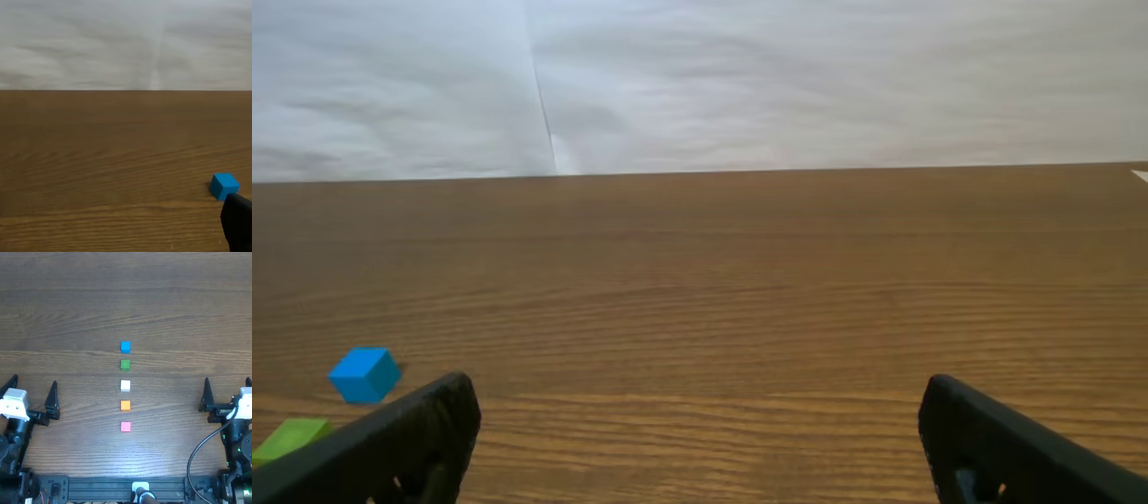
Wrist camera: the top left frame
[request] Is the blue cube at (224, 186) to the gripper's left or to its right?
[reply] Right
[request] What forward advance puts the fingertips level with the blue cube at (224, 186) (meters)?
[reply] 0.192 m
